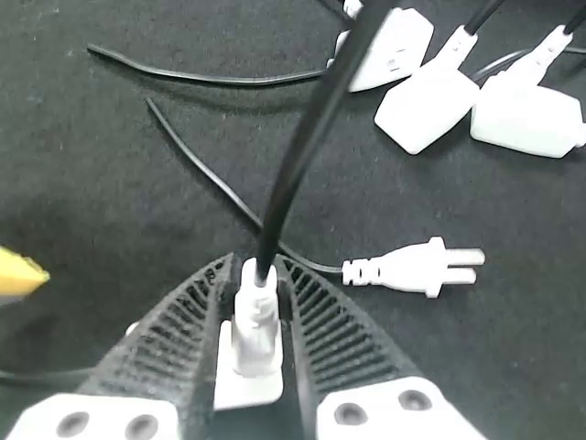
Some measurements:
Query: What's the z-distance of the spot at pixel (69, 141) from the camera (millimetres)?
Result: Depth: 189 millimetres.
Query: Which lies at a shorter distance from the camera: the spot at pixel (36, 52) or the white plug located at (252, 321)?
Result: Looks like the white plug located at (252, 321).
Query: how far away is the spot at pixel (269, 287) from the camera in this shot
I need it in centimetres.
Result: Estimated at 12 centimetres.
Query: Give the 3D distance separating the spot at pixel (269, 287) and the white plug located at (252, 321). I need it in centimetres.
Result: Around 1 centimetre.
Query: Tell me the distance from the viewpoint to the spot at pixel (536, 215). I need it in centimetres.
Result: Estimated at 20 centimetres.
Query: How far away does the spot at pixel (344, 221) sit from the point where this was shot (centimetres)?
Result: It's 18 centimetres away.
